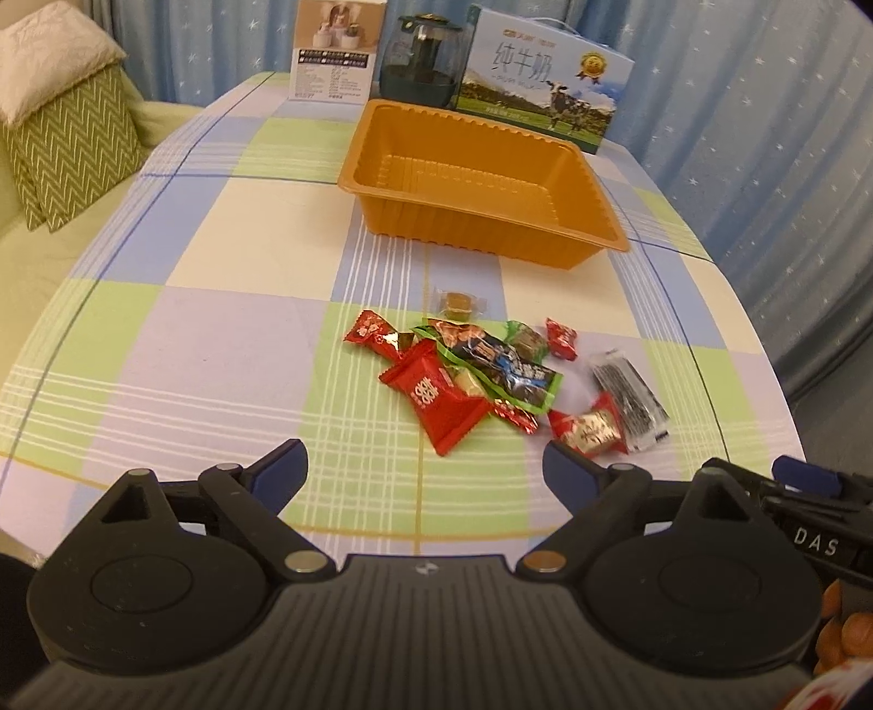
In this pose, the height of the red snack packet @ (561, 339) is 19mm.
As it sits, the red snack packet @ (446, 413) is 34mm tall.
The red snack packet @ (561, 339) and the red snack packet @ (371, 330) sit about 153mm from each other.
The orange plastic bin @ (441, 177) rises 63mm from the tabletop.
